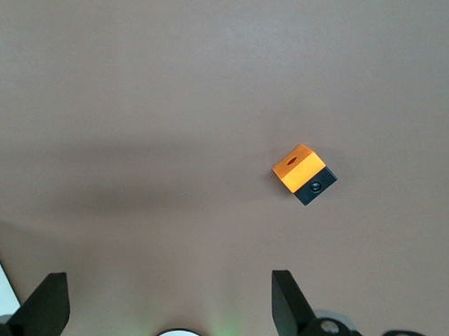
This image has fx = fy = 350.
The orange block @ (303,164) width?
I'd put it at 7.1 centimeters.
